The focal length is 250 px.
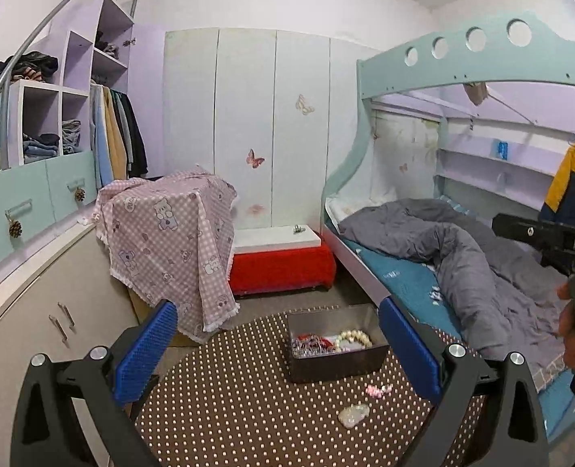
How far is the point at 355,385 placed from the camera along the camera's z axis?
31.0cm

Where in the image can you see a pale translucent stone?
(353, 414)

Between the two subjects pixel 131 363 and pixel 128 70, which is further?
pixel 128 70

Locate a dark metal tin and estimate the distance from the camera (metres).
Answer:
(336, 360), 0.302 metres

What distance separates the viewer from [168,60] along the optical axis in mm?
1225

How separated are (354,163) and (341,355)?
5.479 ft

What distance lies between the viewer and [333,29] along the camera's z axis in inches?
54.12

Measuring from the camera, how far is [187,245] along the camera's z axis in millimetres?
960

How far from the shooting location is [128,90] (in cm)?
115.2

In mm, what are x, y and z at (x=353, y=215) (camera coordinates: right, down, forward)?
(436, -122, 1621)

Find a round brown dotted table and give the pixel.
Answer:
[236,433]

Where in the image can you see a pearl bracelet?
(354, 338)

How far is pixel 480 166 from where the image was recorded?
4.810 feet

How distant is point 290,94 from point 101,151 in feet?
4.031

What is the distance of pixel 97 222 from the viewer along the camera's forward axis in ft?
2.622

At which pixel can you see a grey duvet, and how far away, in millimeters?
(459, 255), 883 millimeters

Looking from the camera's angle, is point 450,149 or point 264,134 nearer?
point 264,134

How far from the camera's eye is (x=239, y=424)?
0.810 feet

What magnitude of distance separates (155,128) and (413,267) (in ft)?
5.621

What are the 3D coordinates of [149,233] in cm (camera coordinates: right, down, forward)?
(-57.1, 0.2, 92.2)

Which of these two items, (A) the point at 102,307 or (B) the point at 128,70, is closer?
(A) the point at 102,307

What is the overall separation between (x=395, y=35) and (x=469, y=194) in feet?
4.863
